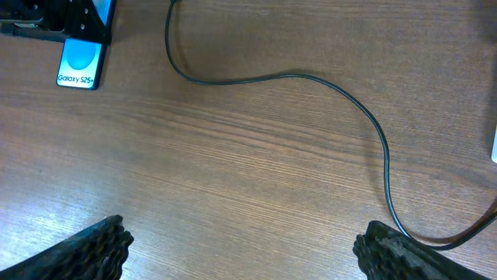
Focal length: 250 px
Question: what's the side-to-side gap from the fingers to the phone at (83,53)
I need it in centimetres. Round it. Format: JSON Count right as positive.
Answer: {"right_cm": -25}

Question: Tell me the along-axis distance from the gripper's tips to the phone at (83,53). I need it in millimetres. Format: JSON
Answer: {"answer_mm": 326}

